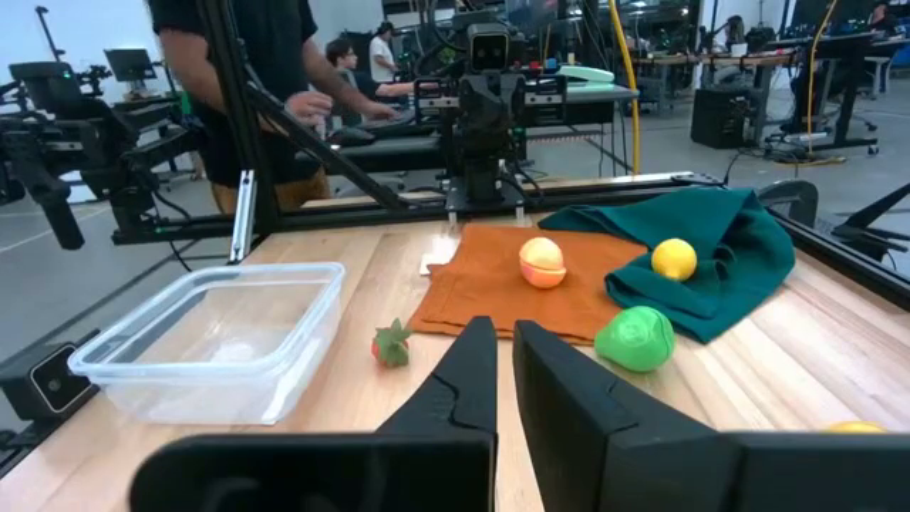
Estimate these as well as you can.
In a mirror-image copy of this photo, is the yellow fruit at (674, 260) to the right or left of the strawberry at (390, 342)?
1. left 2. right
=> 1
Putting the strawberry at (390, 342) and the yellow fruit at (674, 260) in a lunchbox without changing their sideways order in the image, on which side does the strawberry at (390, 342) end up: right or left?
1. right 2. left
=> 2
